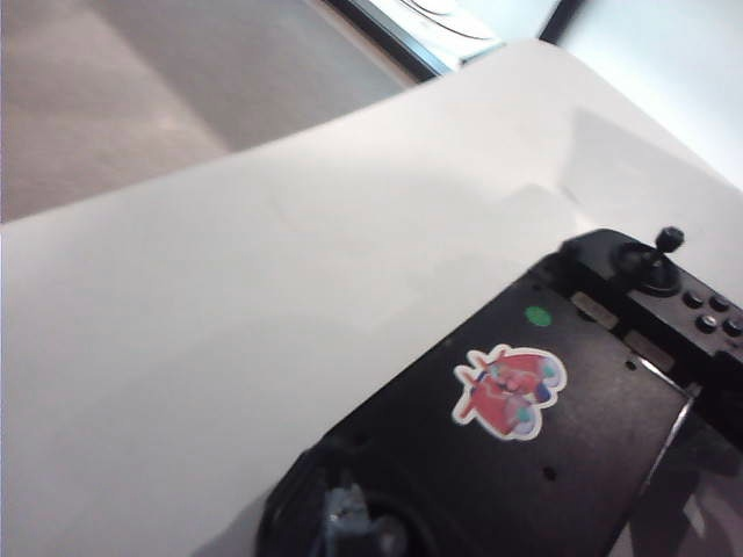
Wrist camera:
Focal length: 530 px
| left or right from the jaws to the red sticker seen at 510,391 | right |
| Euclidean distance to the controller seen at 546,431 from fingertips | 0.107 metres |
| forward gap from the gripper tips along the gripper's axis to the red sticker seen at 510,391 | 0.078 metres |
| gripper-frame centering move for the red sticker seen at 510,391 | right by 0.053 metres / down by 0.044 metres |
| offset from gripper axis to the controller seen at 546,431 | right by 0.064 metres / down by 0.052 metres |
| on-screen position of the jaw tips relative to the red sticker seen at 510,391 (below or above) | below |
